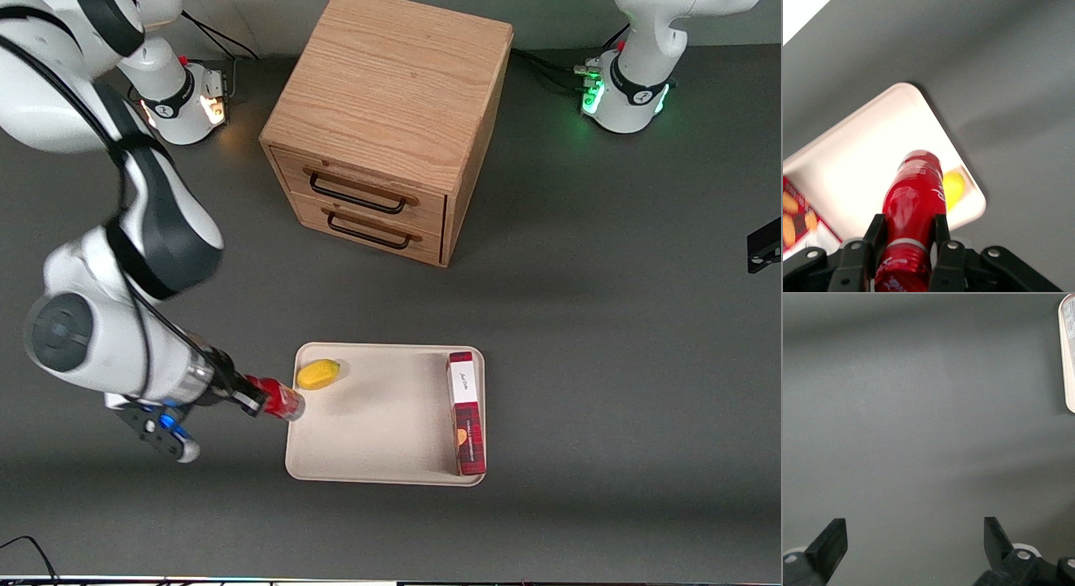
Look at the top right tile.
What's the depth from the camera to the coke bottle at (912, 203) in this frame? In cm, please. 14.5 centimetres
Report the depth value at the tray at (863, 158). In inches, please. 15.7 inches
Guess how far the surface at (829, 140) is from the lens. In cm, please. 39.7 centimetres
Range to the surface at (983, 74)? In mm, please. 346 millimetres
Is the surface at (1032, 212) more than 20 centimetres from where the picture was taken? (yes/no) yes
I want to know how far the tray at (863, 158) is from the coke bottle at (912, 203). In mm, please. 273 millimetres
